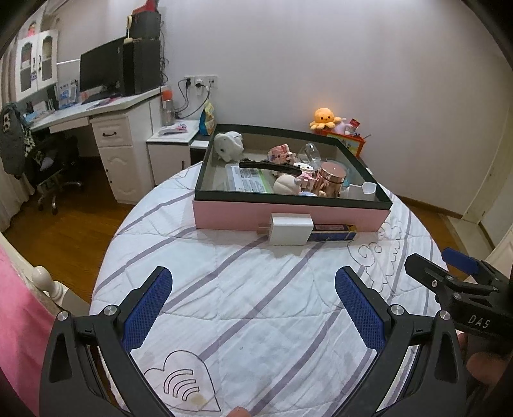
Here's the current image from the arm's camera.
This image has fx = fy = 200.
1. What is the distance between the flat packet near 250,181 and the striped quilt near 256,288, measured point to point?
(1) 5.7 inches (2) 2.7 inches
1
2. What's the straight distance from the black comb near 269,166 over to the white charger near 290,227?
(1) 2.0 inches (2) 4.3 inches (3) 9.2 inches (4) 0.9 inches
2
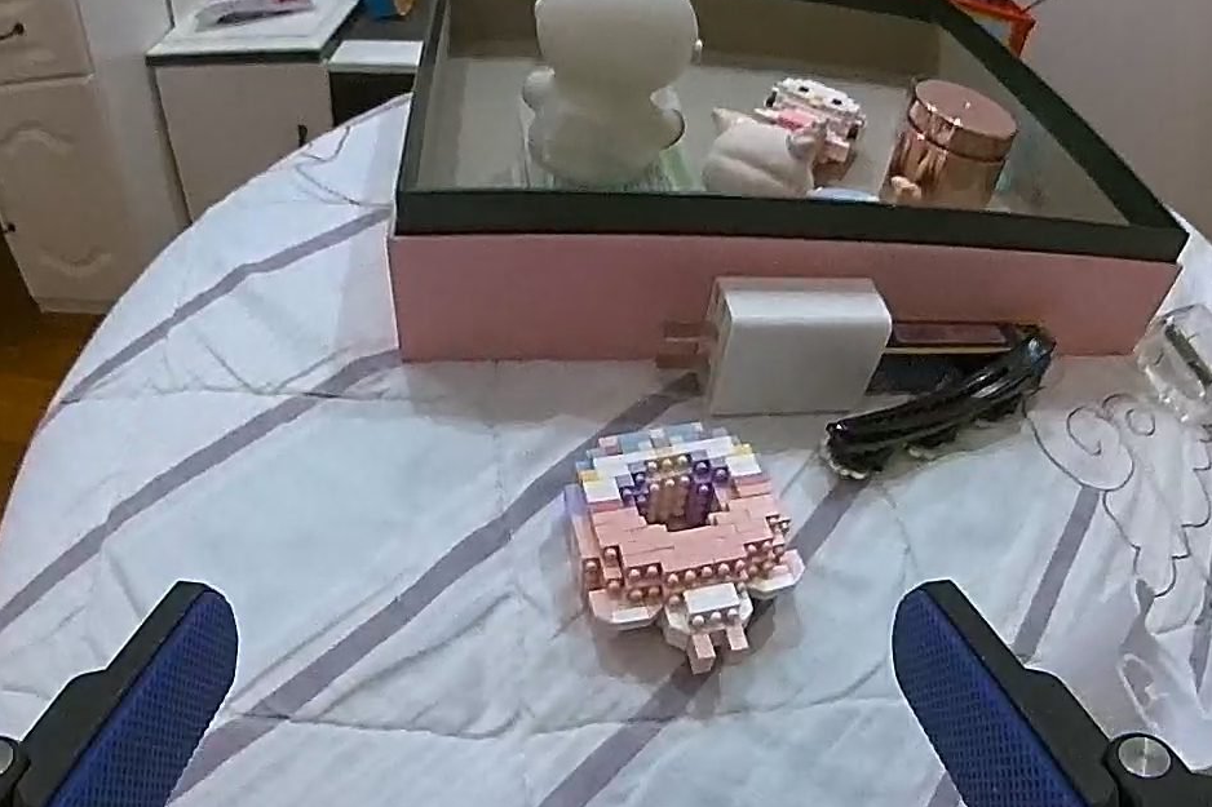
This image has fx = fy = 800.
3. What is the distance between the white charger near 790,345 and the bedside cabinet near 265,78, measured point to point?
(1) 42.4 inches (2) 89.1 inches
1
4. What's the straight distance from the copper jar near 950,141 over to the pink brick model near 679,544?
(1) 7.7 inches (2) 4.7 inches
1
